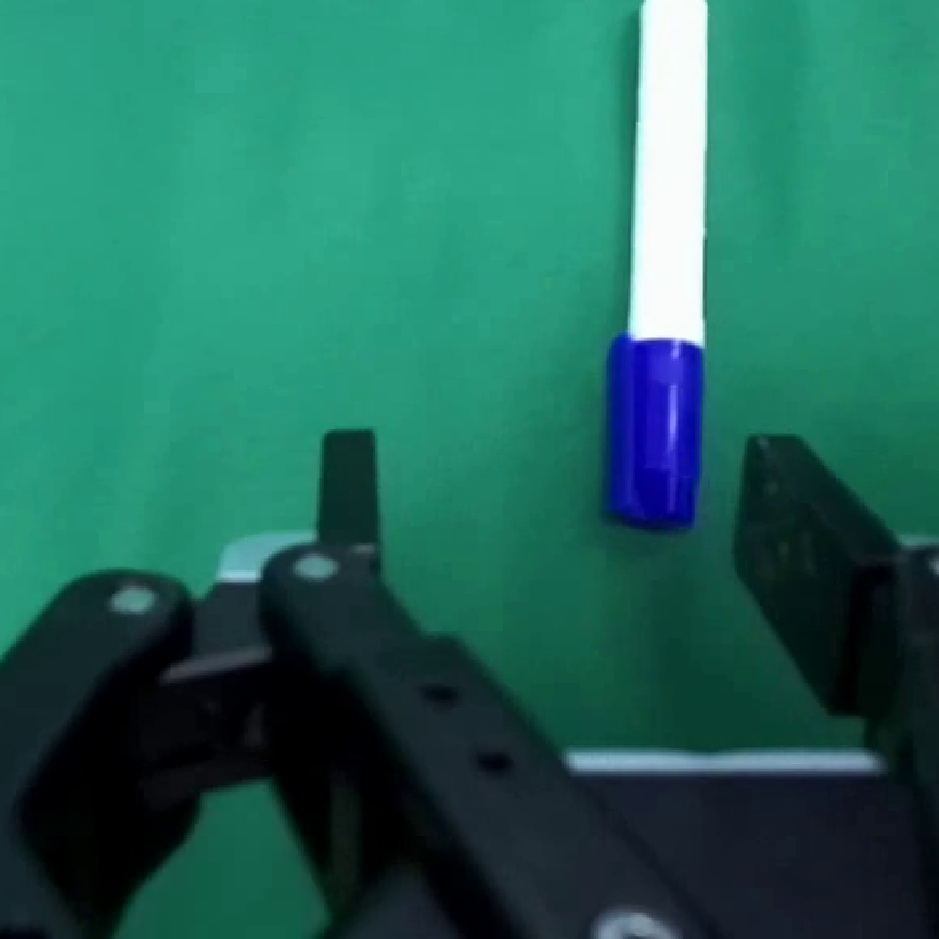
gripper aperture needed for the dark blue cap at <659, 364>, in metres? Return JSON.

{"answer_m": 0.017}

